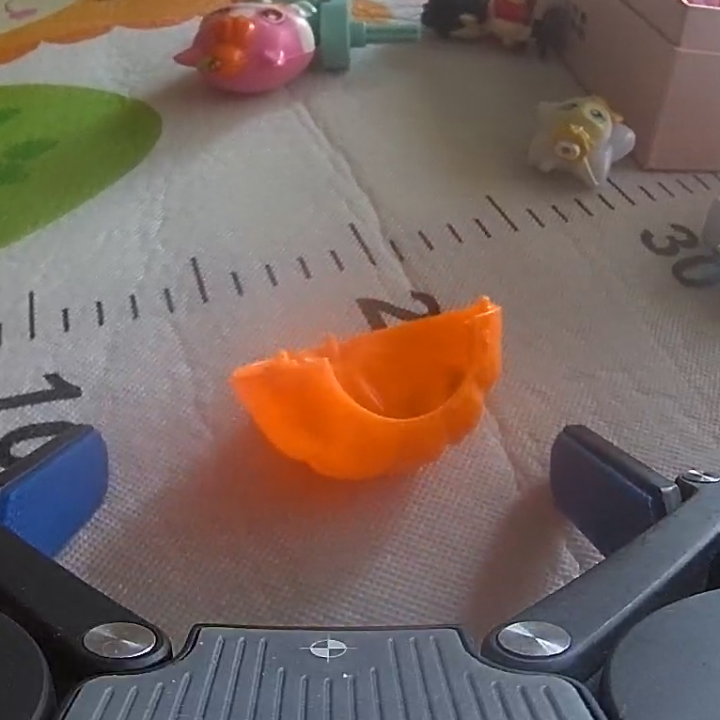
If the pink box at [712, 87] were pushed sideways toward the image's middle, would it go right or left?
left
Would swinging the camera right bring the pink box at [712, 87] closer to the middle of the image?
yes
